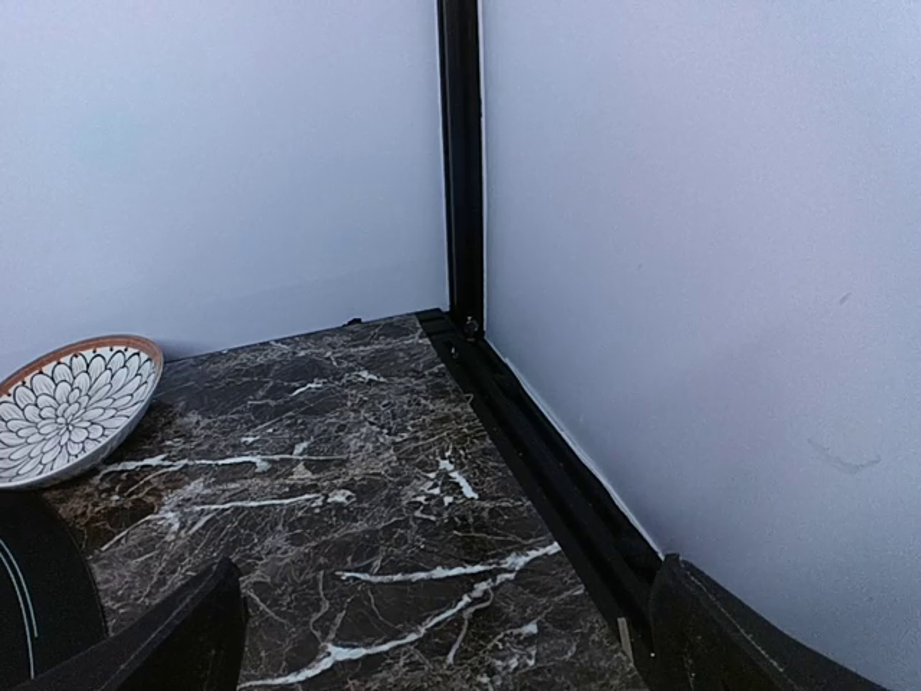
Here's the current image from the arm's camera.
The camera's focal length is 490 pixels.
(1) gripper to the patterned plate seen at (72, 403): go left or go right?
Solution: In this image, the patterned plate seen at (72, 403) sits on the gripper's left.
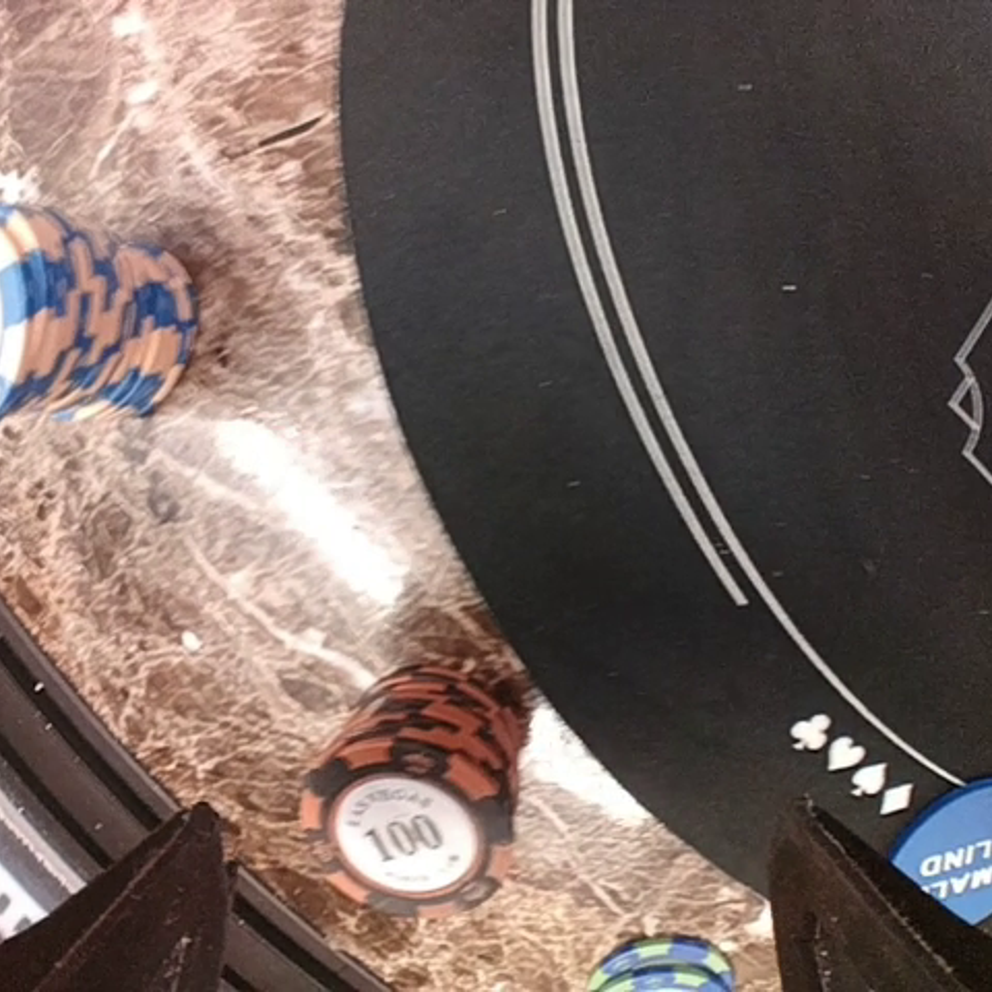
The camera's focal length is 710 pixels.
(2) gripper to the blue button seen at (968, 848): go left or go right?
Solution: In this image, the blue button seen at (968, 848) sits on the gripper's right.
